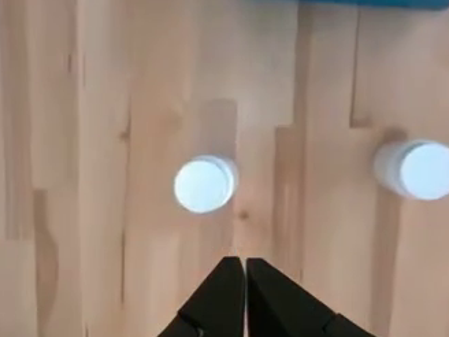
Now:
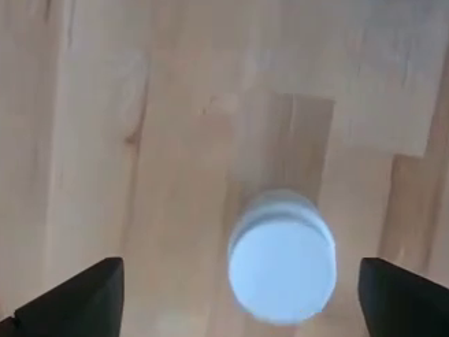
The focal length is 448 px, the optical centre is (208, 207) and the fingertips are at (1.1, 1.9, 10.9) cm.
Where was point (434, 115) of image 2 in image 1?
[294, 102]
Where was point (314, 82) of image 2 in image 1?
[224, 92]
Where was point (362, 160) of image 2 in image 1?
[257, 132]
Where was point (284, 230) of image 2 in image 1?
[201, 167]
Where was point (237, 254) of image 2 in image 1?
[179, 182]
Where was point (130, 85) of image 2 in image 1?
[120, 104]
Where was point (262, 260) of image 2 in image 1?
[191, 183]
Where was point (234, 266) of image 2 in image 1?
[178, 188]
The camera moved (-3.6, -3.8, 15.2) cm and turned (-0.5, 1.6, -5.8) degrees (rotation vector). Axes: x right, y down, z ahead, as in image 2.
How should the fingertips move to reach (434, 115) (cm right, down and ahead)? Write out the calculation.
Match in image 1: (294, 102)
Lens distortion: small
Corrected for the turn = (294, 102) rotated by (0.5, -1.6, 5.8) degrees = (292, 107)
Parallax in x = 292 - 434 = -142 px
Pixels from centre = 292 - 208 = 84 px
Depth = (focal length · move right - pixels from centre · move ahead) / parallax = (448 · (-3.6) - 84 · 15.2) / (-142) = (-1612.8 - 1276.8) / (-142) = -2889.6 / (-142) = 20.3 cm
Right of the camera = (x - centre x) · depth / focal length = (434 - 208) · 20.3 / 448 = 10.2 cm
Down from the camera = (y - centre y) · depth / focal length = (115 - 207) · 20.3 / 448 = -4.2 cm
Offset = (right, down, depth) - fingertips = (10.2, -4.2, 20.3) - (1.1, 1.9, 10.9) = (9.1, -6.1, 9.4) cm
Between the fingers? no
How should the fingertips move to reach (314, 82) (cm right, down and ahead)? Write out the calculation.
Match in image 1: (224, 92)
Lens distortion: small
Corrected for the turn = (224, 92) rotated by (0.5, -1.6, 5.8) degrees = (223, 90)
Parallax in x = 223 - 314 = -91 px
Pixels from centre = 223 - 208 = 15 px
Depth = (focal length · move right - pixels from centre · move ahead) / parallax = (448 · (-3.6) - 15 · 15.2) / (-91) = (-1612.8 - 228) / (-91) = -1840.8 / (-91) = 20.2 cm
Right of the camera = (x - centre x) · depth / focal length = (314 - 208) · 20.2 / 448 = 4.8 cm
Down from the camera = (y - centre y) · depth / focal length = (82 - 207) · 20.2 / 448 = -5.6 cm
Offset = (right, down, depth) - fingertips = (4.8, -5.6, 20.2) - (1.1, 1.9, 10.9) = (3.7, -7.5, 9.3) cm
Between the fingers? no
